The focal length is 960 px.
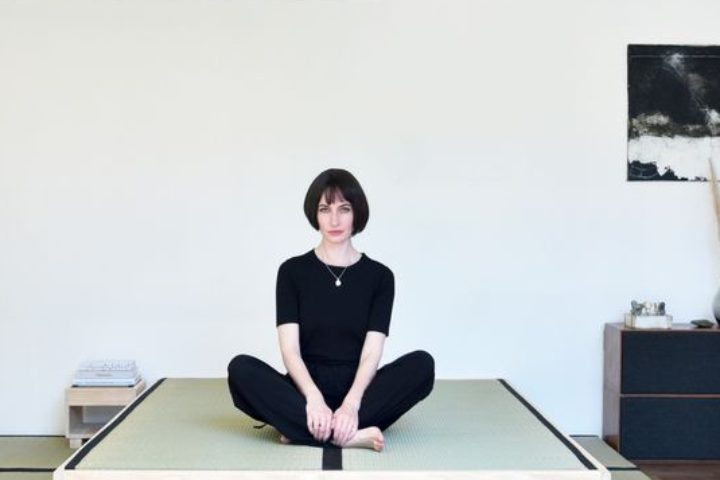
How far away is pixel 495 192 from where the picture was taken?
15.1 ft

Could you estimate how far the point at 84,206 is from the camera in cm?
459

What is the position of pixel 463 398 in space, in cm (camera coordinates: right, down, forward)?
(43, 66, 392)

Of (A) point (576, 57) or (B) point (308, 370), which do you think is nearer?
(B) point (308, 370)

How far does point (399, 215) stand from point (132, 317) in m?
1.37

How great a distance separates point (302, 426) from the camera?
3.02 meters

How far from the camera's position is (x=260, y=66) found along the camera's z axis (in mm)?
4580

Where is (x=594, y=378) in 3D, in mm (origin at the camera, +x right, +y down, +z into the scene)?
(1146, 678, 4645)

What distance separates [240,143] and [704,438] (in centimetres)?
255

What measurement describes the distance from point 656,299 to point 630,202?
0.49 m

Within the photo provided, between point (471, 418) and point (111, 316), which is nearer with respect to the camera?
point (471, 418)

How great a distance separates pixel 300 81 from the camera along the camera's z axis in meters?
4.58

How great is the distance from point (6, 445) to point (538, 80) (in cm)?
303

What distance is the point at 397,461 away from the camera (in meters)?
2.84

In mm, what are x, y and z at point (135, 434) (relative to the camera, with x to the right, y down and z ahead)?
(-752, 653, 3188)

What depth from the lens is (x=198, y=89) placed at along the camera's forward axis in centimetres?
458

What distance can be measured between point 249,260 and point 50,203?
0.99 meters

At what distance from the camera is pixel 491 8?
4603mm

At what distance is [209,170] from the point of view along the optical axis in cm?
459

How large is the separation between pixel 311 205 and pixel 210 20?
1.73 metres

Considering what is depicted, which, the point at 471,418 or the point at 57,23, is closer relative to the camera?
the point at 471,418
